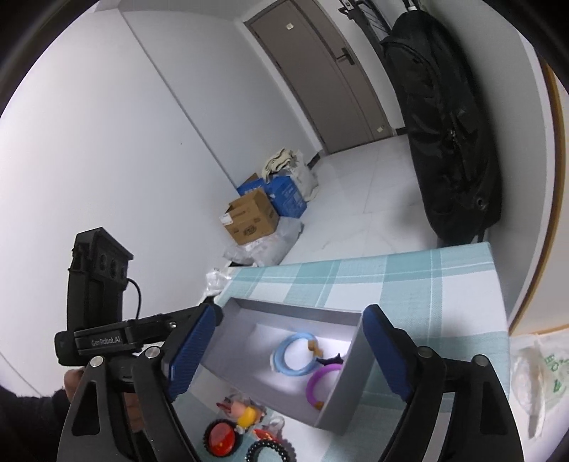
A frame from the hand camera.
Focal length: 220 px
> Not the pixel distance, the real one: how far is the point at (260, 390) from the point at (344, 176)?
About 1711 mm
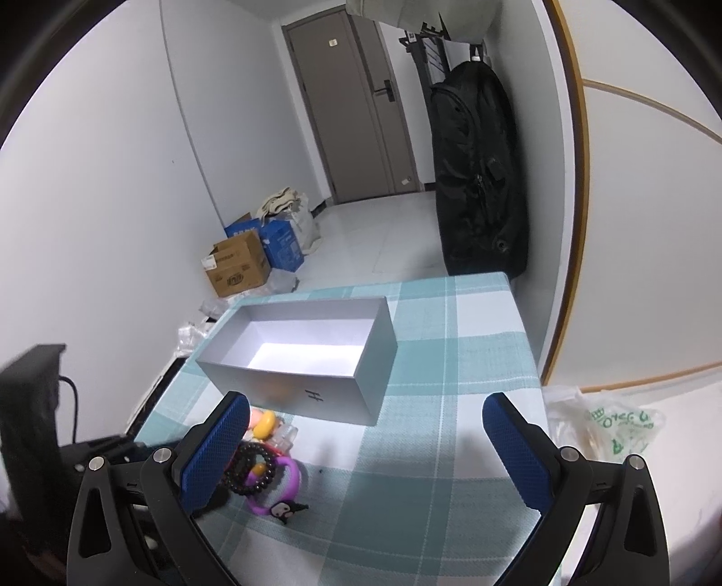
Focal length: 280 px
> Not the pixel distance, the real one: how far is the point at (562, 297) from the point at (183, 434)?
About 525 mm
